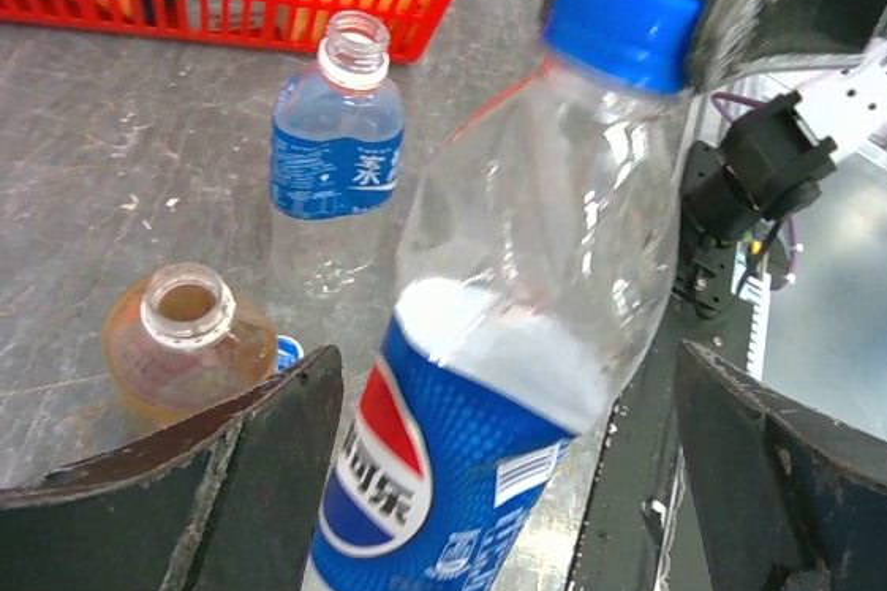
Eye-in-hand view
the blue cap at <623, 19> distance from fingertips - 3.2 inches
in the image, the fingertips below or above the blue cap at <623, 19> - below
